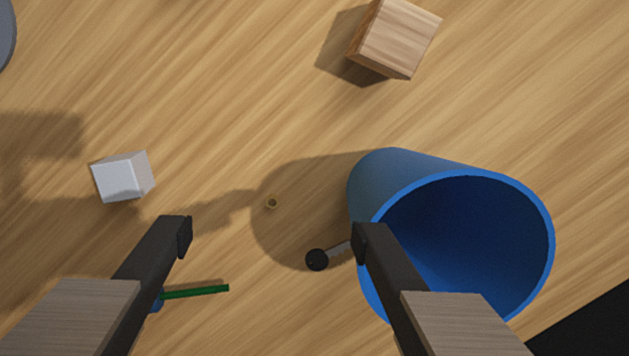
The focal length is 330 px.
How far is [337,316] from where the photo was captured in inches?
11.55

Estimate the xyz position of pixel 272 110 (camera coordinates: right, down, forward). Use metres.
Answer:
(-0.031, -0.049, 0.231)

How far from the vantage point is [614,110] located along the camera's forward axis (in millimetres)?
259

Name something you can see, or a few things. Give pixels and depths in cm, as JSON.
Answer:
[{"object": "nut", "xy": [269, 204], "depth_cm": 25.1}, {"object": "block", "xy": [123, 176], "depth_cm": 20.7}, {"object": "cup", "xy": [455, 226], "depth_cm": 23.1}, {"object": "cube", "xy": [393, 36], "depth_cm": 19.0}, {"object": "key", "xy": [325, 255], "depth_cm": 26.9}]

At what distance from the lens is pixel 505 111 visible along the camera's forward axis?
250mm

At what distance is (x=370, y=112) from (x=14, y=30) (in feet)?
0.816

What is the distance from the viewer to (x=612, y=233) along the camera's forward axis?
0.291m

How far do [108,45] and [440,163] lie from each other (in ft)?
0.719

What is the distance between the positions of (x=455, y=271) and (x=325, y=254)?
0.093 meters

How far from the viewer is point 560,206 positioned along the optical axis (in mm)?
279

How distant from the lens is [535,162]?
265 millimetres

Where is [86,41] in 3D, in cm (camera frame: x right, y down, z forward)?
(-15.5, -9.3, 20.2)

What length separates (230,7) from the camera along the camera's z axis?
207mm

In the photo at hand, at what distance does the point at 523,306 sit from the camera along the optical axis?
18.0cm

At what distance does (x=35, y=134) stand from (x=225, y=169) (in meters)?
0.142
